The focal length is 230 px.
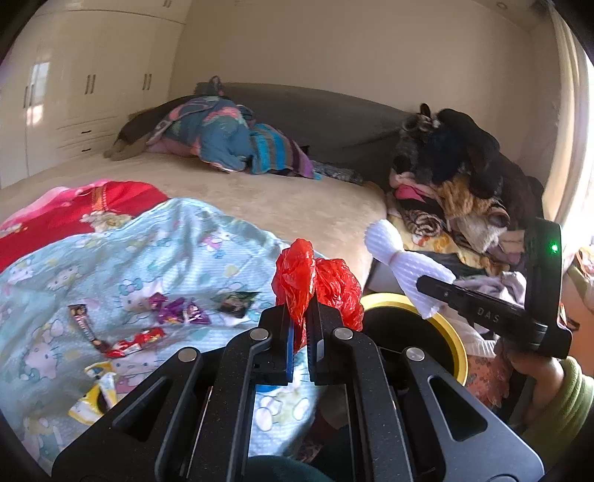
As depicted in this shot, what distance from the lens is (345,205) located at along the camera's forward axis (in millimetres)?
978

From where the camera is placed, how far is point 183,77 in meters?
2.126

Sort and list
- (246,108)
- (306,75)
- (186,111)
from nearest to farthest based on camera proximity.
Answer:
(186,111) < (246,108) < (306,75)

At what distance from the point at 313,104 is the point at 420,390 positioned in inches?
73.59

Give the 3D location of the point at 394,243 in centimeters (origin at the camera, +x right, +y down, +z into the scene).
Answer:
(12.1, 0.9, 26.8)

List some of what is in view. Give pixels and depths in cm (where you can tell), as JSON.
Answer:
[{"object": "yellow packet", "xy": [98, 397]}, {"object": "red wrapper", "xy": [137, 343], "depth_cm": 23.4}, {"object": "bed", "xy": [290, 200], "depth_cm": 90.4}, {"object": "crumpled red plastic bag", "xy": [316, 286]}, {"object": "dark wrapper", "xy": [236, 302], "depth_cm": 35.0}, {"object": "brown stick wrapper", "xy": [85, 326]}]

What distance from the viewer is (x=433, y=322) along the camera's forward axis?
399 millimetres

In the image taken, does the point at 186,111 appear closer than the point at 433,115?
No

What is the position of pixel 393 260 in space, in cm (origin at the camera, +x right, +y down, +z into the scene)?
(11.3, 2.9, 25.1)

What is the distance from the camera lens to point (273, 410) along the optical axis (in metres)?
0.227

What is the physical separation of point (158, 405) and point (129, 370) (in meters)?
0.268

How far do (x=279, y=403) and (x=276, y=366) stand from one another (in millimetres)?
240

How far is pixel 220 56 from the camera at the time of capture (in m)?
1.870

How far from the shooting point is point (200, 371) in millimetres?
62

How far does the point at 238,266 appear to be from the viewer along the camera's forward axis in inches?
17.68

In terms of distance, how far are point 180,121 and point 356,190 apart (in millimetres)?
1145

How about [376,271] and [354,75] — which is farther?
[354,75]

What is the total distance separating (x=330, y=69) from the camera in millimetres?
1569
